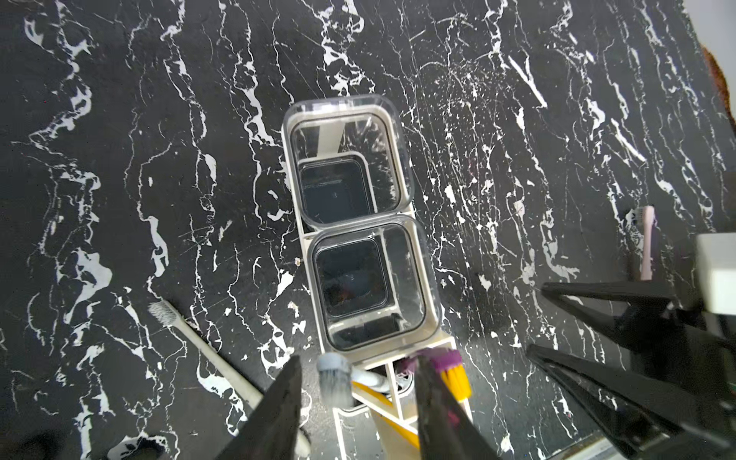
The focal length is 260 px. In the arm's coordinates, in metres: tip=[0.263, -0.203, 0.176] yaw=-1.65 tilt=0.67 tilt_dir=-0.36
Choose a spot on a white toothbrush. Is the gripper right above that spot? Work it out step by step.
White toothbrush: pixel (207, 350)
Going straight down, the gripper lands at: (324, 308)
Offset right in the picture ≈ -0.101 m
Offset up in the picture ≈ -0.030 m
Picture right, in the arm's axes = (cos(yaw), sin(yaw)) = (cos(-1.65), sin(-1.65)) = (-0.079, -0.997)
Picture up, in the arm's axes = (-sin(yaw), cos(yaw)) = (0.997, -0.079)
Move = offset right × picture right + offset up × picture up = -0.101 × (-0.079, -0.997) + (-0.030) × (0.997, -0.079) = (-0.022, 0.103) m
New position = tip + move = (0.263, -0.203) + (-0.022, 0.103) = (0.241, -0.100) m
Length of the move = √((-0.022)² + 0.103²) = 0.105 m
Lined up (within 0.02 m)? 0.105 ≥ 0.02, so no
